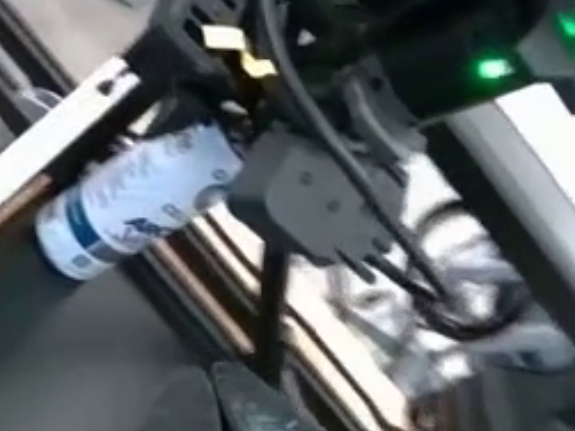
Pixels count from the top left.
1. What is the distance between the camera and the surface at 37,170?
I'd estimate 0.433 metres.
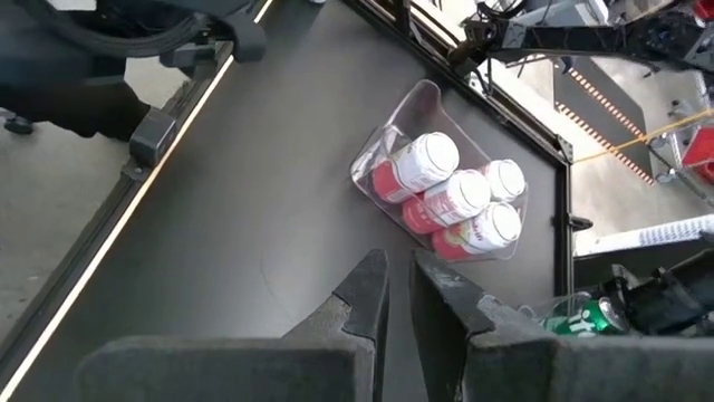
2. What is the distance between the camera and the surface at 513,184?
I'd estimate 0.523 metres.
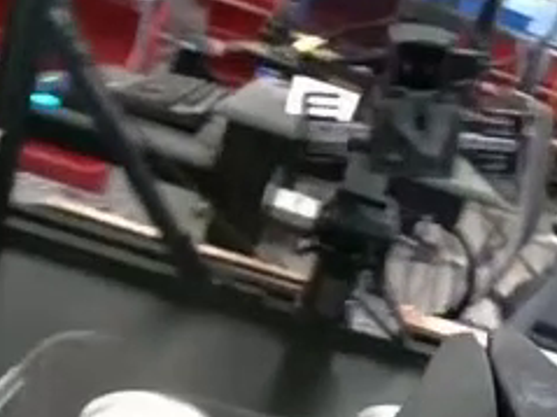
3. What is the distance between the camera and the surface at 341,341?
I'd estimate 0.779 metres.
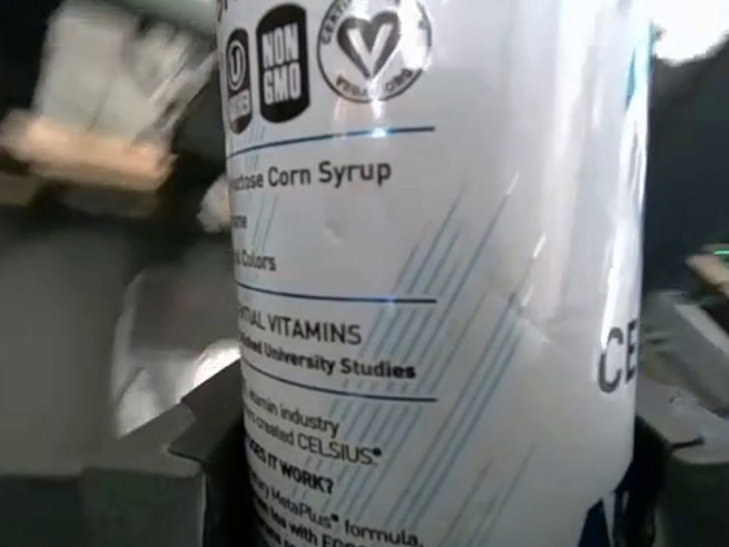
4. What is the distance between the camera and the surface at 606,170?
I'd estimate 0.056 metres.
